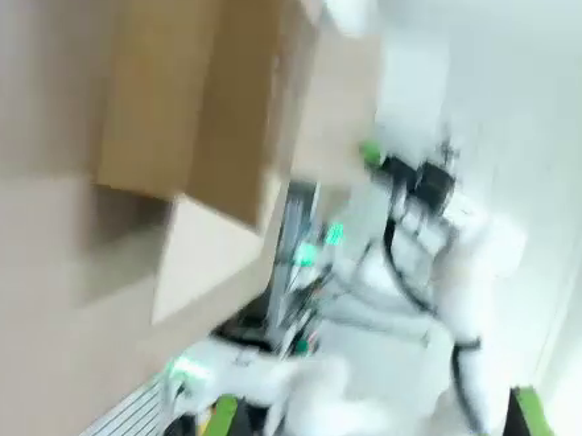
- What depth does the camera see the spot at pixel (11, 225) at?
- 34.1 cm
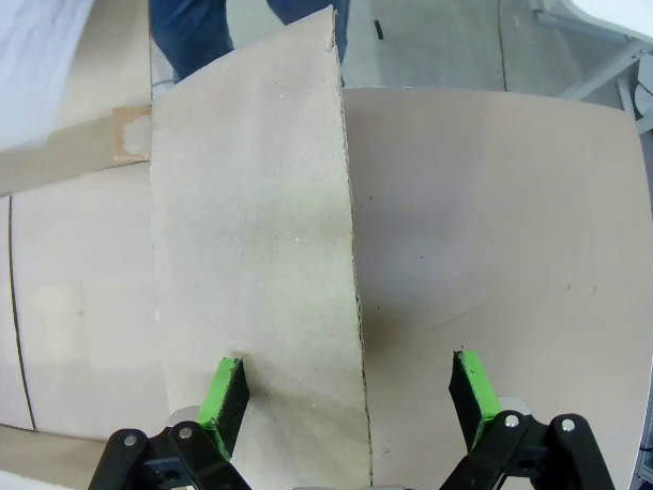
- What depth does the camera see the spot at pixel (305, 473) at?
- 12.5 cm
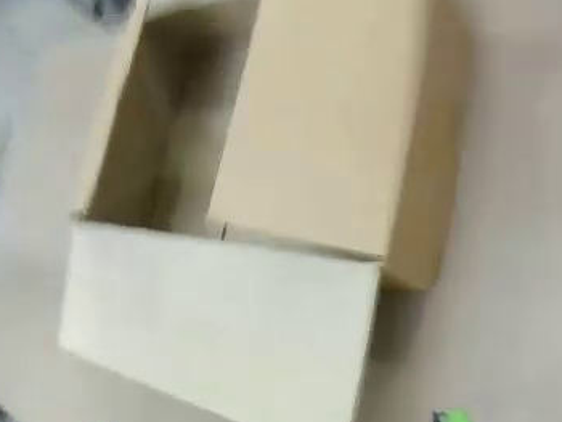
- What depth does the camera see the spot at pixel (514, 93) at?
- 43.6 cm
